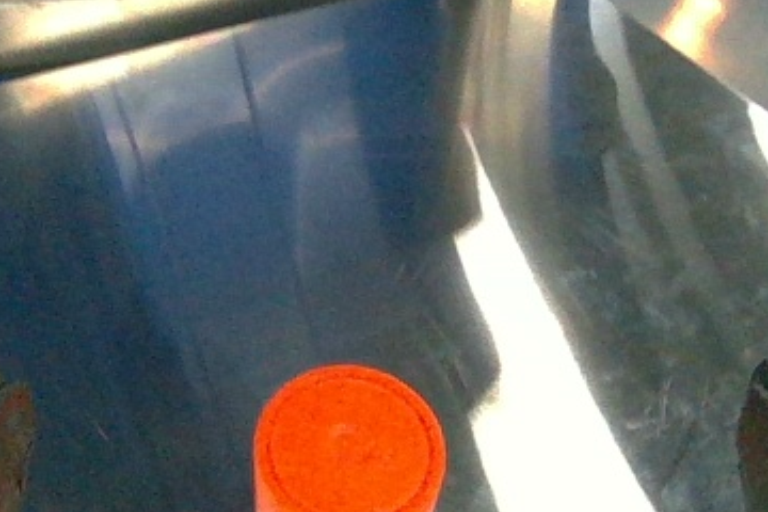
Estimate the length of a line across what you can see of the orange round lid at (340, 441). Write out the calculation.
Real span: about 4.9 cm
Opposite edges: (262, 415), (440, 475)
Span in pixels = sqrt((440 - 262)^2 + (475 - 415)^2) = 188 px
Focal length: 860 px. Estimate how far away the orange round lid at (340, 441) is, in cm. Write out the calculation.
Depth = focal length * real span / span in pixels = 860 * 4.9 / 188 = 22.4 cm
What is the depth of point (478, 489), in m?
0.310
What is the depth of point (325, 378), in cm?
23.8
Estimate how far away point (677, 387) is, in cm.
34.5
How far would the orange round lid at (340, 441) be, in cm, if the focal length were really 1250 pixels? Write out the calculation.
Depth = focal length * real span / span in pixels = 1250 * 4.9 / 188 = 32.6 cm
